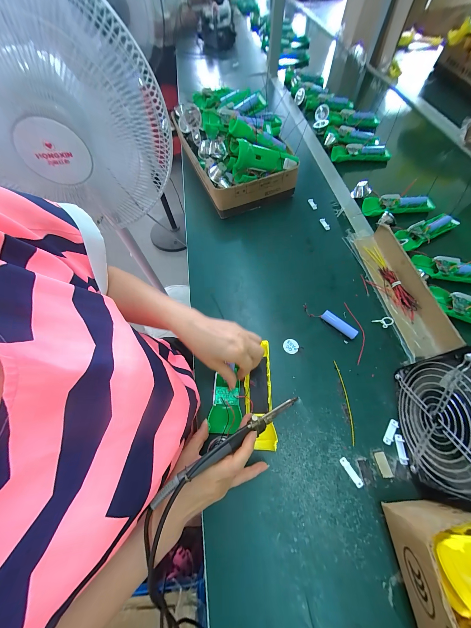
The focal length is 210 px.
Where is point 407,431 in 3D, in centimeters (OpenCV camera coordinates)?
(24.8, 16.9, 30.5)

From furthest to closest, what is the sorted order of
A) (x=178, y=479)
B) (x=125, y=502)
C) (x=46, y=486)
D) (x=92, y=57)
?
1. (x=92, y=57)
2. (x=178, y=479)
3. (x=125, y=502)
4. (x=46, y=486)

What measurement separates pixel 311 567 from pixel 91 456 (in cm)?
30.2

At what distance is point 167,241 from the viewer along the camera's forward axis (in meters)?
1.61

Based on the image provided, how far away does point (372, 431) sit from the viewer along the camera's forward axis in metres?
0.32

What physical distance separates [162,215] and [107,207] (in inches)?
38.94

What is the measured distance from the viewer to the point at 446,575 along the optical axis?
7.92 inches

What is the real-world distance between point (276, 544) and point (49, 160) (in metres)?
0.69

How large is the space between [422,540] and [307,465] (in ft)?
0.42

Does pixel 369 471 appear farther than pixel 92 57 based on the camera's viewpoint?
No

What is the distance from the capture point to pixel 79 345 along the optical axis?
17.9 centimetres

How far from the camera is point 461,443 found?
0.23 m

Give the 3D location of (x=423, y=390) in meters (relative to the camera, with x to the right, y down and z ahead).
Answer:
(0.252, 0.103, 0.283)

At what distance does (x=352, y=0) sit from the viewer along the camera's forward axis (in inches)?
41.24

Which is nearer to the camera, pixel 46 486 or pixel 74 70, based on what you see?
pixel 46 486

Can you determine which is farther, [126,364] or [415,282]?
[415,282]

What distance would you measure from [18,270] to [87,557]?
0.23 m

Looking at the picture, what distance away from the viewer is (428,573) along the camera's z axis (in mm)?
203

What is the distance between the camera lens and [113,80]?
40.0 centimetres

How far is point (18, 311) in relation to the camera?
0.16 meters

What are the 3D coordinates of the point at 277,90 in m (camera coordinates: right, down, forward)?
(0.186, -0.996, 0.940)

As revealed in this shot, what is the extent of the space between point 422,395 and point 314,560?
0.825ft

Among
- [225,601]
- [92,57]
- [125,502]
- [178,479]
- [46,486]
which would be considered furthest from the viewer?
[92,57]
